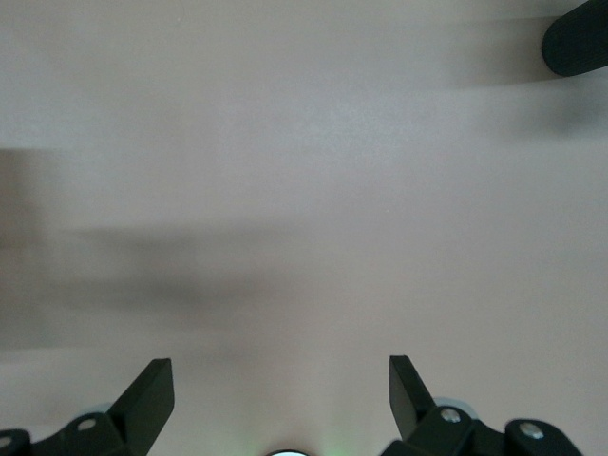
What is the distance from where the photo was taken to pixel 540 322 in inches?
26.31

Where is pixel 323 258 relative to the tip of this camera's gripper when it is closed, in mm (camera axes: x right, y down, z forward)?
(40, -9, 476)

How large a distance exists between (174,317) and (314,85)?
1.528 feet

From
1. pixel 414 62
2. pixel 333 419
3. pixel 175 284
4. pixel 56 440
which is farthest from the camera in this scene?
pixel 333 419

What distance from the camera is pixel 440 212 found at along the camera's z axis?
2.067ft

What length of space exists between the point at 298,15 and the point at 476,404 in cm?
75.8

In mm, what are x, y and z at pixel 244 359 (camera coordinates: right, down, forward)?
(-113, 237, 669)

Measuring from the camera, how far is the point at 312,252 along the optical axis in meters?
0.64

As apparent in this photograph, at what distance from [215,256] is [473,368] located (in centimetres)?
51.7

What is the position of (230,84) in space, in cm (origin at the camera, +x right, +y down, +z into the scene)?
(-12.2, -23.3, 58.8)

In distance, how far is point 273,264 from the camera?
2.099 ft

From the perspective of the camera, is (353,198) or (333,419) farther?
(333,419)

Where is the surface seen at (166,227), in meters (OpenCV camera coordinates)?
(-0.238, -0.003, 0.625)

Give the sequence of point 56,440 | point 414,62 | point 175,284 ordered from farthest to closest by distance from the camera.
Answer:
point 175,284 → point 414,62 → point 56,440

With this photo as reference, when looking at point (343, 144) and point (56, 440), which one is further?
point (343, 144)

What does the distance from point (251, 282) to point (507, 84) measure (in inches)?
21.31

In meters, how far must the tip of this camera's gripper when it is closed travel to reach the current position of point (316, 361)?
0.54

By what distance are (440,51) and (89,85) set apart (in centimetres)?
56.4

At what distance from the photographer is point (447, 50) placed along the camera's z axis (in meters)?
0.58

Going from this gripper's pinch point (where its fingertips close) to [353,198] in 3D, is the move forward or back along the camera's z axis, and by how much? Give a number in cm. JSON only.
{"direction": "forward", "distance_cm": 45.9}

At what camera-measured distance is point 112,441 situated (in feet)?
0.29

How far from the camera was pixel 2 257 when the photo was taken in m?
0.63

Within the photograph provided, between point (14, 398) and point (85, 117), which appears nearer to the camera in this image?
point (85, 117)

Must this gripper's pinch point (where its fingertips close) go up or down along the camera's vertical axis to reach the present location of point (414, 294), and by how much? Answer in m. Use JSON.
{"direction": "down", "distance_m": 0.055}

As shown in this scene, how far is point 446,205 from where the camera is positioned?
2.061 ft

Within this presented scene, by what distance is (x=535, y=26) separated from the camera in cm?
58.0

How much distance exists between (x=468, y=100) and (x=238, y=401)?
66.8cm
